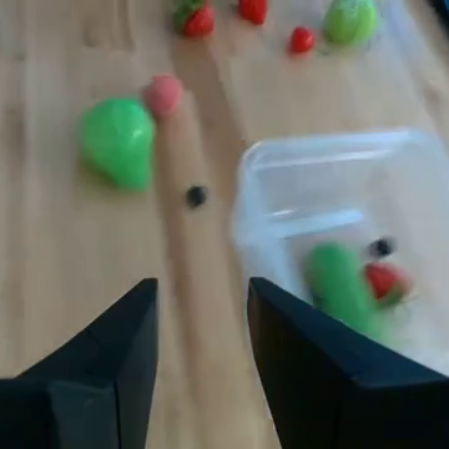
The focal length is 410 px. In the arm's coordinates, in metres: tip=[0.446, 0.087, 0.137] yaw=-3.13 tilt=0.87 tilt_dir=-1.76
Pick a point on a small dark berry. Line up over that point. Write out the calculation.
Small dark berry: at (381, 248)
Going straight down, the gripper lands at: (131, 373)
Gap right in the picture ~ 0.191 m
Gap up in the picture ~ 0.099 m
Picture right, in the arm's axes = (cos(yaw), sin(yaw)) = (cos(-3.13), sin(-3.13)) = (-1.000, -0.012)
Picture up, in the arm's axes = (-sin(yaw), cos(yaw)) = (0.012, -1.000)
Move = gap right * picture right + gap up * picture up = 0.191 * (-1.000, -0.012) + 0.099 * (0.012, -1.000) = (-0.190, -0.101) m
Goal = tip + move = (0.446, 0.087) + (-0.190, -0.101) = (0.256, -0.014) m
Length of the move = sqrt((-0.190)**2 + (-0.101)**2) = 0.215 m
Lined up to begin with (within 0.02 m)? 0.215 >= 0.02, so no
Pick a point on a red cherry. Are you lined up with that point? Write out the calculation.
Red cherry: at (303, 41)
Going straight down, the gripper lands at: (131, 373)
Gap right in the picture ~ 0.151 m
Gap up in the picture ~ 0.308 m
Picture right, in the arm's axes = (cos(yaw), sin(yaw)) = (cos(-3.13), sin(-3.13)) = (-1.000, -0.012)
Picture up, in the arm's axes = (-sin(yaw), cos(yaw)) = (0.012, -1.000)
Move = gap right * picture right + gap up * picture up = 0.151 * (-1.000, -0.012) + 0.308 * (0.012, -1.000) = (-0.147, -0.310) m
Goal = tip + move = (0.446, 0.087) + (-0.147, -0.310) = (0.299, -0.223) m
Length of the move = sqrt((-0.147)**2 + (-0.310)**2) = 0.343 m
Lined up (within 0.02 m)? 0.343 >= 0.02, so no
